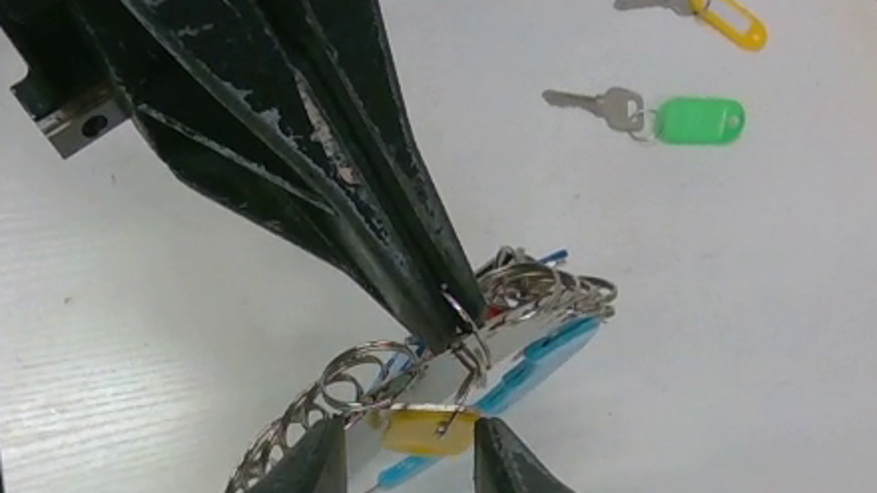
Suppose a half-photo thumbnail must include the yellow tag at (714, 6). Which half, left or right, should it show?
Right.

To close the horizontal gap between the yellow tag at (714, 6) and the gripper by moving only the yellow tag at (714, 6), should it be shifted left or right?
Left.

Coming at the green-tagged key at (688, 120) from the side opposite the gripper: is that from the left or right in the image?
Right.

